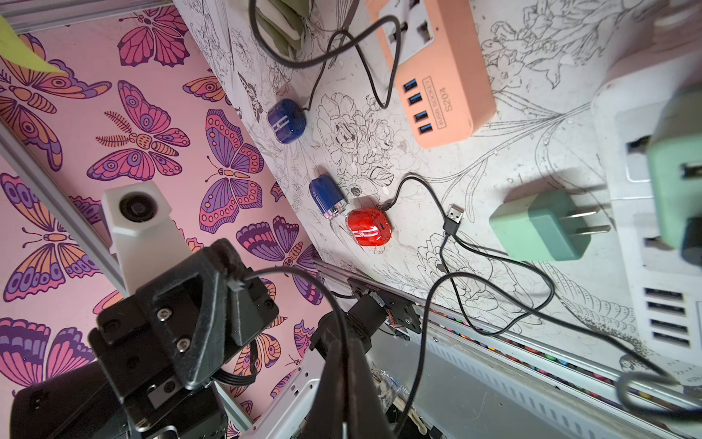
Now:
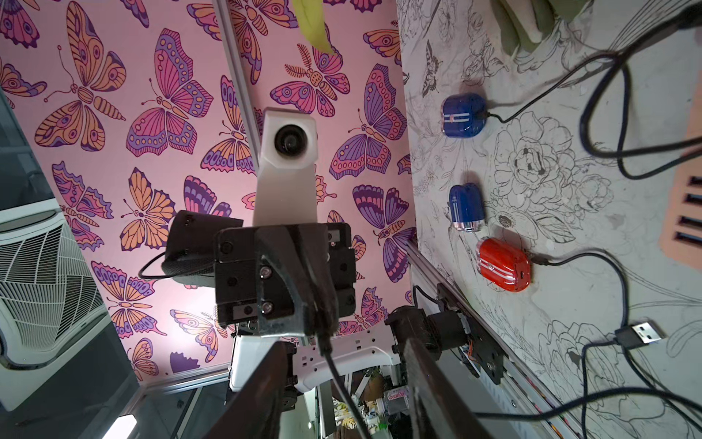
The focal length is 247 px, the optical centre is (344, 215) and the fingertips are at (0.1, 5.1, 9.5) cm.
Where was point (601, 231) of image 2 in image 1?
[401, 160]
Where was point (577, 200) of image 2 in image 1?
[379, 145]
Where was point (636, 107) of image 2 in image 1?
[368, 61]
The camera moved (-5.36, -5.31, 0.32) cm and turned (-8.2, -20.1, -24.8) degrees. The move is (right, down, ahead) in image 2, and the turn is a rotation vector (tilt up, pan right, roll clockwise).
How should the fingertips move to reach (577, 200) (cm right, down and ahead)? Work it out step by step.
Match in image 1: (379, 145)
Lens distortion: small, but non-square pixels can throw off triangulation
Depth: about 23.0 cm
Right of the camera = (x - centre x) * depth / focal length = (577 - 344) * 23.0 / 247 = 21.7 cm
Down from the camera = (y - centre y) * depth / focal length = (200 - 215) * 23.0 / 247 = -1.4 cm
From the fingertips = (right, down, depth) - fingertips = (21.7, -1.4, 23.0) - (0.1, 5.1, 9.5) = (21.6, -6.5, 13.5) cm
If I closed now, would that point be between the fingertips? no
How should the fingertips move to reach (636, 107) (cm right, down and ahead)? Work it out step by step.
Match in image 1: (368, 61)
Lens distortion: small, but non-square pixels can throw off triangulation
Depth: about 17.6 cm
Right of the camera: about 20.9 cm
Down from the camera: about -7.2 cm
From the fingertips = (right, down, depth) - fingertips = (20.9, -7.2, 17.6) - (0.1, 5.1, 9.5) = (20.8, -12.3, 8.1) cm
If I closed now, would that point be between the fingertips? no
